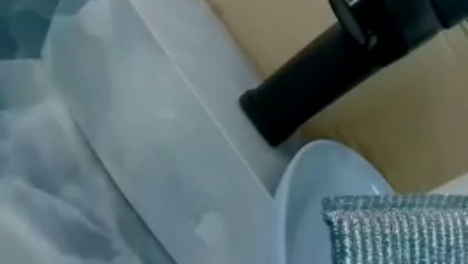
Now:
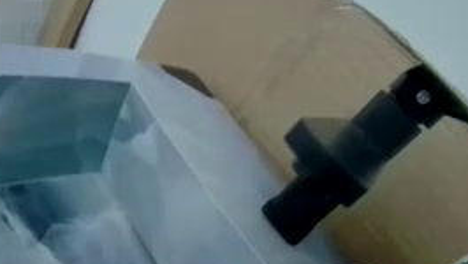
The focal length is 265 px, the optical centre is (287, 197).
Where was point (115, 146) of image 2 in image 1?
[59, 23]
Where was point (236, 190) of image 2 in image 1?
[210, 75]
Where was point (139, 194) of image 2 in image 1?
[86, 80]
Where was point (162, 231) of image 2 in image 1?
[112, 125]
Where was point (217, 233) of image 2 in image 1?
[183, 121]
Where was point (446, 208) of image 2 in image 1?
[434, 130]
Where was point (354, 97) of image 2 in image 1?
out of view
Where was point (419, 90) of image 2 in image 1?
out of view
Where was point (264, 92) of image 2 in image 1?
out of view
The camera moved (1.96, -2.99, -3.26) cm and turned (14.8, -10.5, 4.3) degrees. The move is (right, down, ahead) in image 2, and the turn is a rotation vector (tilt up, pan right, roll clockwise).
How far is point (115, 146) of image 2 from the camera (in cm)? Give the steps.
Same point in image 1: (59, 23)
Lens distortion: too large to triangulate
Depth by eye ≈ 26.1 cm
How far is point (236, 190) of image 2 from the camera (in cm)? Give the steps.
Same point in image 1: (210, 75)
Lens distortion: too large to triangulate
Depth by eye ≈ 23.2 cm
